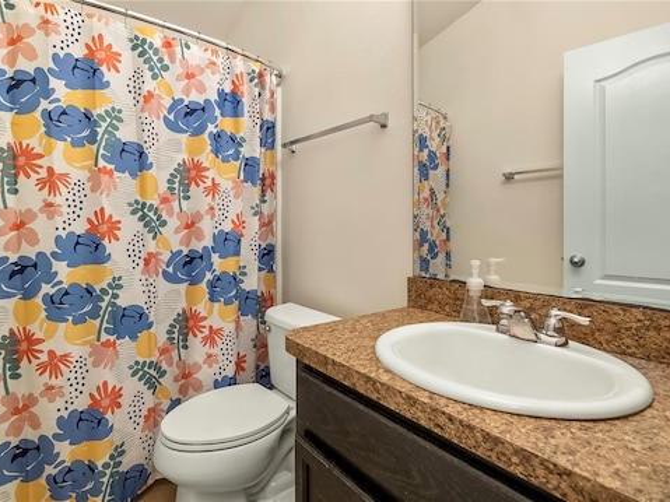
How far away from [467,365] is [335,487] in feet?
1.26

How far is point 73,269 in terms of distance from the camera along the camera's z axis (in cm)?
104

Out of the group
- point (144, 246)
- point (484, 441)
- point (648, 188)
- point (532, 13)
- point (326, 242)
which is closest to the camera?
point (484, 441)

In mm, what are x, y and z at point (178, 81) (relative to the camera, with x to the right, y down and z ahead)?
(-627, -672, 1280)

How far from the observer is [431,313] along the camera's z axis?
1053 millimetres

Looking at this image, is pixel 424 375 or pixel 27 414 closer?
pixel 424 375

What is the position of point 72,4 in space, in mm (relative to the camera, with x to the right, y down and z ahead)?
(-1005, -940, 1175)

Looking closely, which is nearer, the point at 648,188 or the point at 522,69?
the point at 648,188

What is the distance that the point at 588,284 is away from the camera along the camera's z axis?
2.72ft

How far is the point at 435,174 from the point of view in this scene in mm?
1104

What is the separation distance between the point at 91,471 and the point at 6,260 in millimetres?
779

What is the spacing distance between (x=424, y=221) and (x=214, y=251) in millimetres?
845

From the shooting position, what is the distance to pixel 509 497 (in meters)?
0.44

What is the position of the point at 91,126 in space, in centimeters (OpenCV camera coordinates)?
(-85, -43, 108)

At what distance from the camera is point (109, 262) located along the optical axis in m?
1.12

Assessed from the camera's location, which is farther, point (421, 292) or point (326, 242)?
point (326, 242)

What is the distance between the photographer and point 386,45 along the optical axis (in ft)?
3.91

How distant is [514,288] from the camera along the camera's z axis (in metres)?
0.94

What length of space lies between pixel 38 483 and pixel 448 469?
1320mm

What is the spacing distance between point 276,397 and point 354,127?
1.07 meters

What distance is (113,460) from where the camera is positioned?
114cm

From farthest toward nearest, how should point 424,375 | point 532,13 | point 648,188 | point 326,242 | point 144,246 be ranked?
point 326,242
point 144,246
point 532,13
point 648,188
point 424,375

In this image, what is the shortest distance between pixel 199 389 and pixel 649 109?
1574mm
